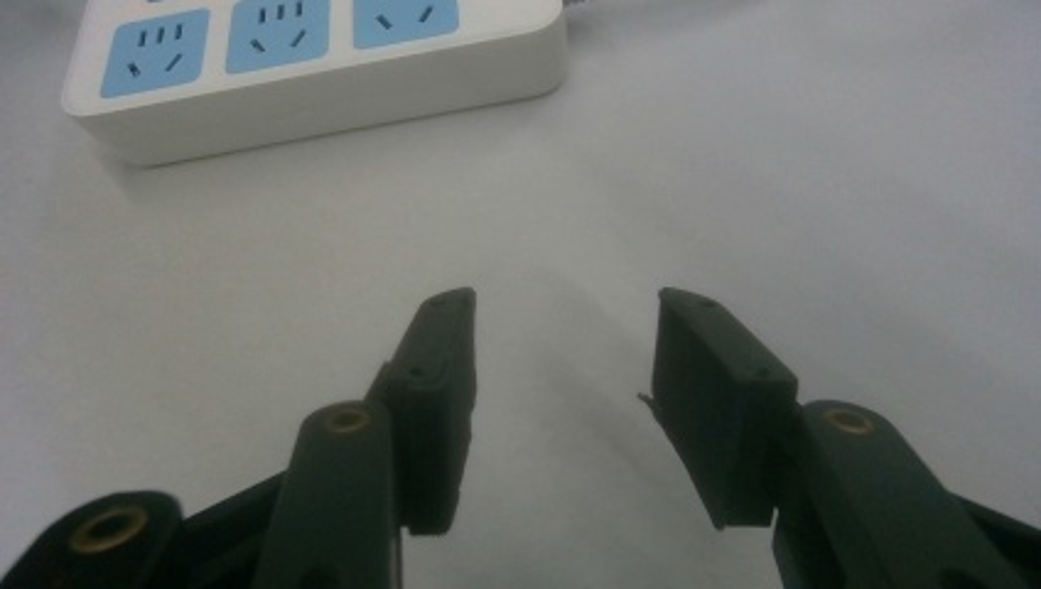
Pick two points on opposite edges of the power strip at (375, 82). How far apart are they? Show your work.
Actual size ≈ 16.2 cm
Endpoints: (67, 82), (558, 82)
Apparent size = 558 - 67 = 491 px
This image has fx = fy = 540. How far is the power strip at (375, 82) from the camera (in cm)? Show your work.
Depth = focal length * actual size / apparent size = 540 * 16.2 / 491 = 17.8 cm
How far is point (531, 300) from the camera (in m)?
0.16
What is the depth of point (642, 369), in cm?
14.8
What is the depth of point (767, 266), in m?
0.16
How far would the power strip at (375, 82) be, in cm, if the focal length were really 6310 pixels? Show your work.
Depth = focal length * actual size / apparent size = 6310 * 16.2 / 491 = 208.2 cm
